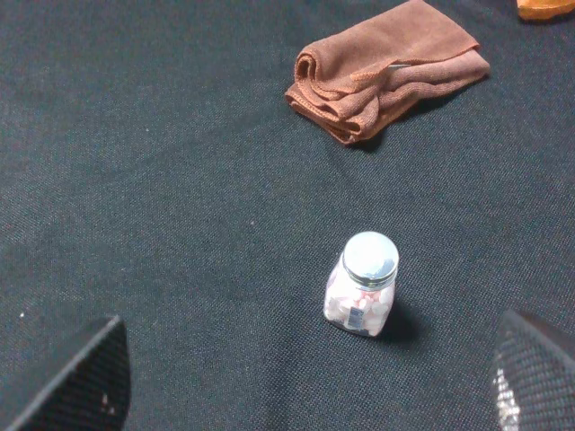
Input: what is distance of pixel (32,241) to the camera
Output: 403 mm
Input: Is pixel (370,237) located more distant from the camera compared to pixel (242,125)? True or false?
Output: False
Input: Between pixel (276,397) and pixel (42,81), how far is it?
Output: 351 mm
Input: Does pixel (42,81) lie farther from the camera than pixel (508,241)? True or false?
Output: True
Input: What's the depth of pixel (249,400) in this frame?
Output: 344 mm
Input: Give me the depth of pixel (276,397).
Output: 345 mm
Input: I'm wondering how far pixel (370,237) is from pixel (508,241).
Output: 151 mm
